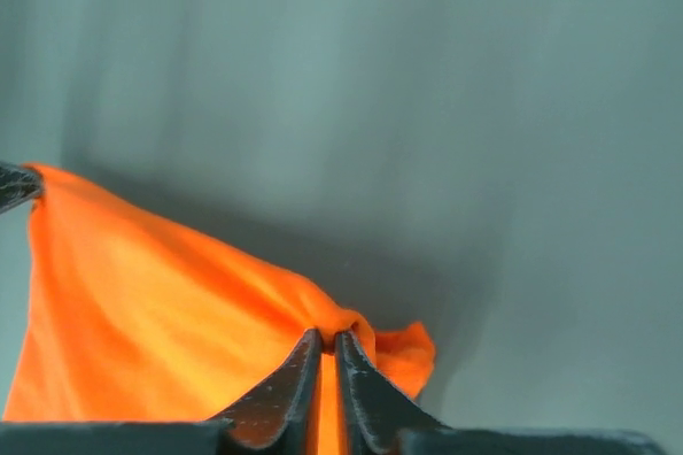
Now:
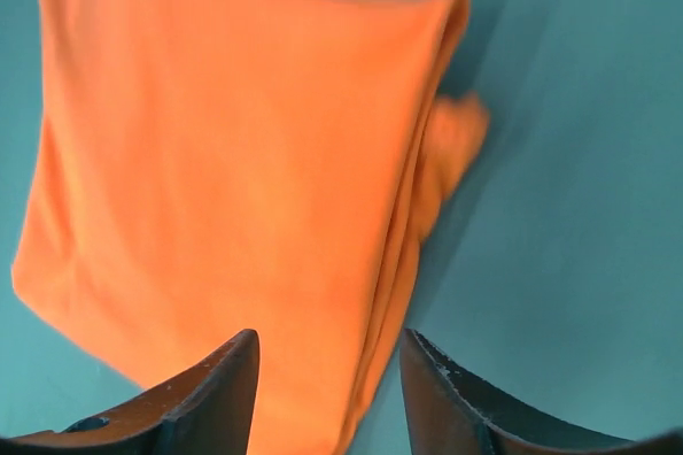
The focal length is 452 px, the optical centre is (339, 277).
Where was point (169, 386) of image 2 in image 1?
on the gripper
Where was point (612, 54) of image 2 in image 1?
[525, 279]
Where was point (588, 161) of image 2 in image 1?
[521, 365]
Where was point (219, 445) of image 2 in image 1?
on the gripper
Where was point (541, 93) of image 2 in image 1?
[472, 308]
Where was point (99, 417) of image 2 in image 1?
on the gripper
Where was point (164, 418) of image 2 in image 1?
on the gripper
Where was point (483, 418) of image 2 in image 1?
on the gripper
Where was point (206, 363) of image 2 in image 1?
on the gripper
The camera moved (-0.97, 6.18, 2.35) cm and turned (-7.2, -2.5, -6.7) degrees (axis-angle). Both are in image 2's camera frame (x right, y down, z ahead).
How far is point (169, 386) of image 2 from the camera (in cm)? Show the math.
Same point in image 1: it moves with the camera, so can't triangulate
Estimated depth ≈ 9.5 cm
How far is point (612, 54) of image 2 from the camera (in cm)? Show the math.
Same point in image 1: (525, 279)
Lens distortion: small
With the camera's turn undone = (525, 279) rotated by (7.2, 2.5, 6.7) degrees = (551, 245)
Parallax in y = 245 - 54 = 191 px
Pixels from centre = 245 - 277 = -32 px
Depth = (focal length * move down - pixels from centre * move ahead) / parallax = (452 * 6.18 - (-32) * 2.35) / 191 = (2793.36 - (-75.2)) / 191 = 2868.56 / 191 = 15.0 cm
